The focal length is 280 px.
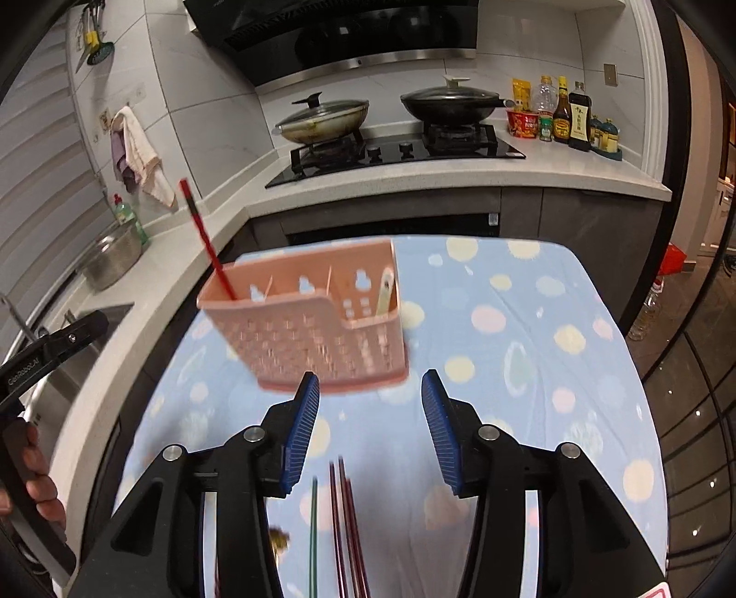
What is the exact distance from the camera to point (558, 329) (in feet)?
1.007

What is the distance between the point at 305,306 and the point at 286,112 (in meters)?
1.176

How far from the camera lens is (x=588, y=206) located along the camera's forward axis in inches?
22.62

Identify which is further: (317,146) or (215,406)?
(317,146)

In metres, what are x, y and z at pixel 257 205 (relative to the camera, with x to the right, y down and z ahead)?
(-0.301, -0.278, 0.686)

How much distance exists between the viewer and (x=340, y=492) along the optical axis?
225mm

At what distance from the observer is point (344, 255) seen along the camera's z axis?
0.847 ft

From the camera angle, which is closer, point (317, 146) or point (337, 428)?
point (337, 428)

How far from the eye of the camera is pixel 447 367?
305 millimetres

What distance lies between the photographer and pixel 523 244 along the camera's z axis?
1.379ft

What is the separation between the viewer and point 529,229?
0.666 m

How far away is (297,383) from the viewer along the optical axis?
1.000 ft

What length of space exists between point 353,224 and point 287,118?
46.6 centimetres

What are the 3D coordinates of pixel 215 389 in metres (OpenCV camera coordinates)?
(-0.205, 0.107, 0.330)

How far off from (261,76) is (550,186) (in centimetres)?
109.3

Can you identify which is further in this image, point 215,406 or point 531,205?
point 531,205

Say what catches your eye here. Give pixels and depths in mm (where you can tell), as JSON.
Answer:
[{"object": "black gas hob", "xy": [395, 148]}, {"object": "pink holder", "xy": [312, 316], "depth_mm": 227}]

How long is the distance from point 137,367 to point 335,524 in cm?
40.2
